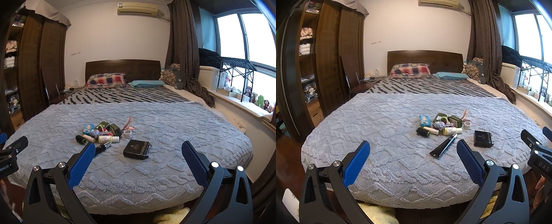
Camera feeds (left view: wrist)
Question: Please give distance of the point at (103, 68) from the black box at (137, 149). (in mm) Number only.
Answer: 1896

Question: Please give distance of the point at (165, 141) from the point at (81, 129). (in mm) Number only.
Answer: 406

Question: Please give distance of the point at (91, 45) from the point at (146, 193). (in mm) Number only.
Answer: 2336

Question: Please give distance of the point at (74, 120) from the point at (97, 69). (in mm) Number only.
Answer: 1585

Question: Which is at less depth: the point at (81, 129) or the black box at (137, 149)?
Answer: black box at (137, 149)

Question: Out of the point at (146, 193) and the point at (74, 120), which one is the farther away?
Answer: point at (74, 120)

